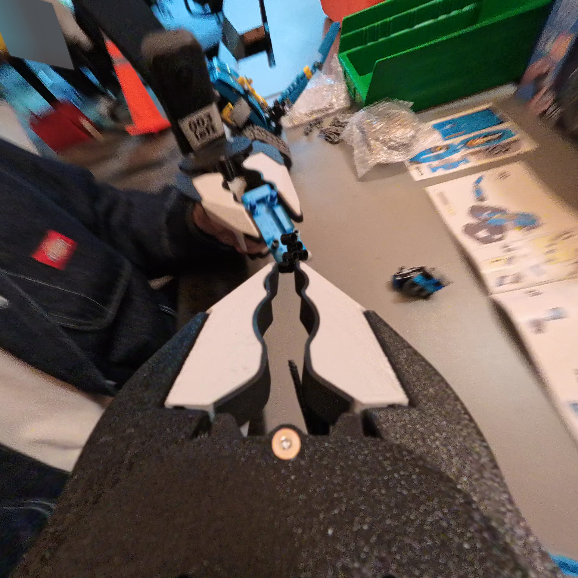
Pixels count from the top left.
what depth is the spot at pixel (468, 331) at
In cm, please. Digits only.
26.5
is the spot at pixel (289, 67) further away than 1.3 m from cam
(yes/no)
no
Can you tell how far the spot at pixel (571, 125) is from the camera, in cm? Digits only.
33.7
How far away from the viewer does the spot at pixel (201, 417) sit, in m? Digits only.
0.061
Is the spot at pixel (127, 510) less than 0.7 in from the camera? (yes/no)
no
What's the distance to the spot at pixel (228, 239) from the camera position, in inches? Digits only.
12.1
